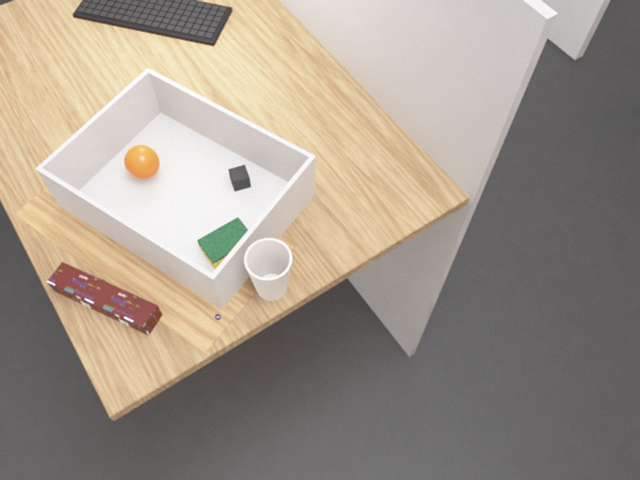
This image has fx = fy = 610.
**distance from camera to the cup @ (269,265)?**
1.090 m from the camera.

**What distance is the sponge @ (222,241) from the camera at?**
Somewhere near 1.115 m.

**Is the camera more than 2.9 m away from the block @ (239,178)? Answer yes or no.**
No.

**Can you tell if the box @ (105,298) is closer to the camera than pixel (337,15)? Answer yes or no.**
Yes.

**What is the depth value of pixel (94,2)?**
I'd say 1.466 m.

